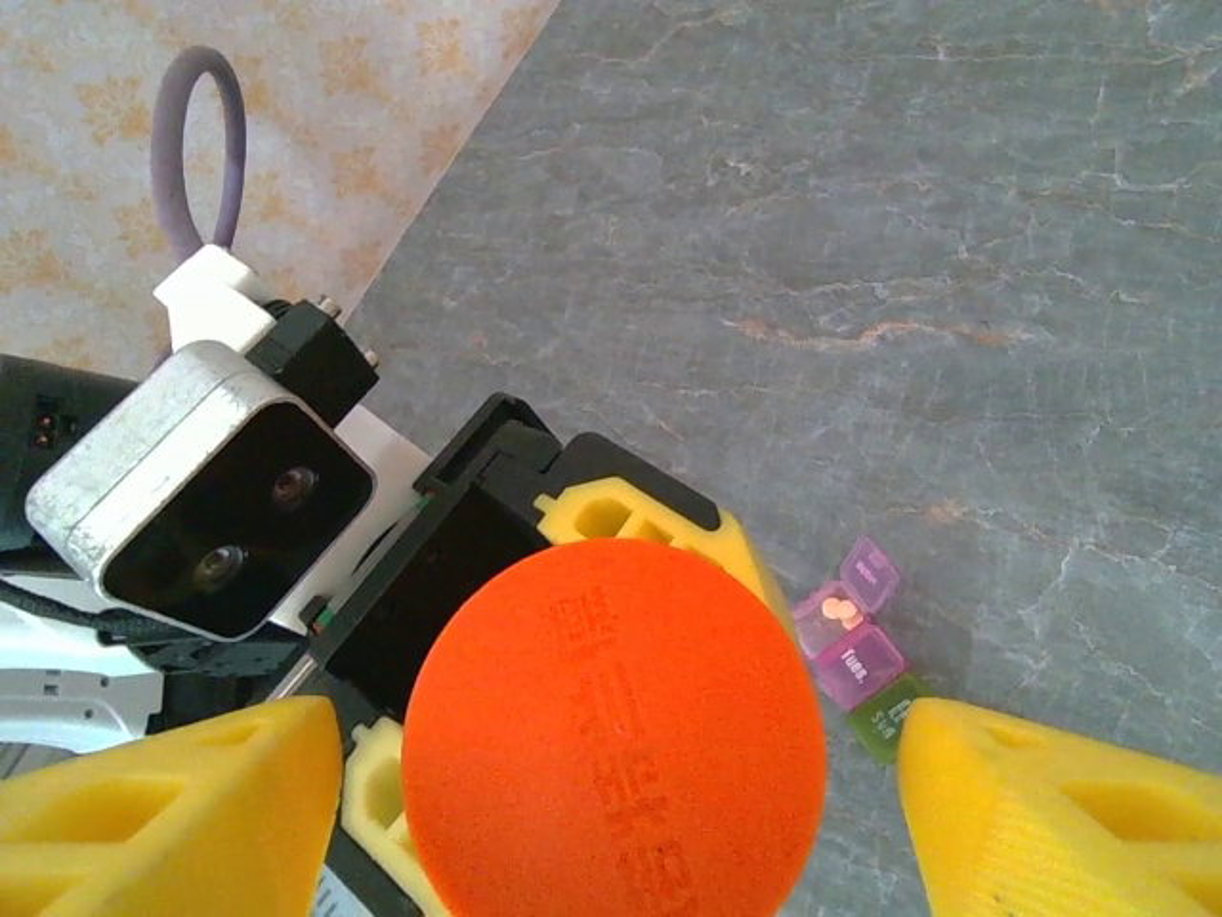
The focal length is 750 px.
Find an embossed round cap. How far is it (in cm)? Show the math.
Location: (611, 747)
Opposite edges: (405, 726), (821, 726)
Size in the image = 821 - 405 = 416 px
Physical size ≈ 4.9 cm
Depth = focal length * physical size / size in the image = 750 * 4.9 / 416 = 8.8 cm
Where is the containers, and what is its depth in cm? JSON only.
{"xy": [860, 648], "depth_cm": 37.1}
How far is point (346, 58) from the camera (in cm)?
66.2
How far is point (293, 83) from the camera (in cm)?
64.6
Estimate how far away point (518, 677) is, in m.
0.09
